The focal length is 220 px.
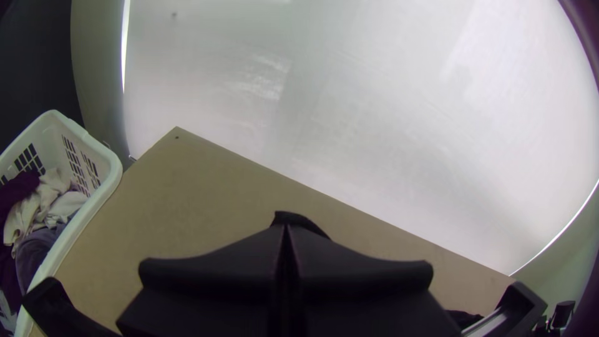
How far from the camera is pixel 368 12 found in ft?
0.84

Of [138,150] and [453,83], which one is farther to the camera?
[138,150]

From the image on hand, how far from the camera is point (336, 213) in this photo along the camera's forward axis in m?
0.34

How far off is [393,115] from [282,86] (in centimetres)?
21.6

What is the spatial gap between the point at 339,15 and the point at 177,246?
1.356 feet

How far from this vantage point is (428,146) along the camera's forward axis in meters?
0.36

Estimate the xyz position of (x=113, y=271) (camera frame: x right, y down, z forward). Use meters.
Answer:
(-0.203, 0.117, 0.174)

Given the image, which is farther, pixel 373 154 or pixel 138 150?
pixel 138 150

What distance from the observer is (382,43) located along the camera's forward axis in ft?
0.92

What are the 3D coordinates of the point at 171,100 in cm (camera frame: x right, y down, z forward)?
(-29.4, -18.9, 48.6)

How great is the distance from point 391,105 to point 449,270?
0.37m

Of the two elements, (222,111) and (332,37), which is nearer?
(332,37)

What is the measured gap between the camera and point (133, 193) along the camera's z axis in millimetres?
251

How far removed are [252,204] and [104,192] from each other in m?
0.22

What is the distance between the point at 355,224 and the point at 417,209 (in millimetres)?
255

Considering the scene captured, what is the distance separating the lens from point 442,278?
305 millimetres

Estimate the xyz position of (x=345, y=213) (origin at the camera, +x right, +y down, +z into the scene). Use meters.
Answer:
(0.104, 0.069, 0.348)

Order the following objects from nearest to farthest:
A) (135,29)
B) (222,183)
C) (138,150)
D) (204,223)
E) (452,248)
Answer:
(204,223)
(222,183)
(135,29)
(452,248)
(138,150)

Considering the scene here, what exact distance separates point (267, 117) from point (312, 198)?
200mm

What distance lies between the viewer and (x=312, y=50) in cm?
32.8

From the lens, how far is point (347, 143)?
424mm

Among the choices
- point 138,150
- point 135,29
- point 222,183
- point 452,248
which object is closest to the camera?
point 222,183

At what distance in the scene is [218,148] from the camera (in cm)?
36.1
